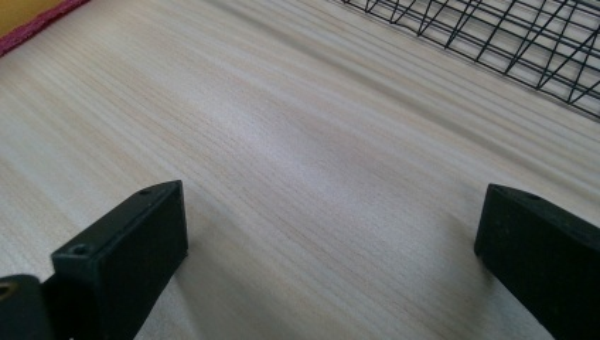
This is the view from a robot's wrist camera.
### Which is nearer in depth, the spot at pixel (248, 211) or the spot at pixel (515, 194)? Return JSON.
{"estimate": "spot at pixel (515, 194)"}

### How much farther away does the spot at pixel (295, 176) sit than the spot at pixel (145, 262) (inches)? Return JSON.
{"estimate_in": 1.8}

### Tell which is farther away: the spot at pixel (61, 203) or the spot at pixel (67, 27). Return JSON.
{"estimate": "spot at pixel (67, 27)"}

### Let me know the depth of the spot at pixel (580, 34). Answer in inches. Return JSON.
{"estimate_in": 5.6}

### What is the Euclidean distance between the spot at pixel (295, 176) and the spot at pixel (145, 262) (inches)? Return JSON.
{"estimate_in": 2.3}

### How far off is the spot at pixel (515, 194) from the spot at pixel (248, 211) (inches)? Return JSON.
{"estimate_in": 3.0}

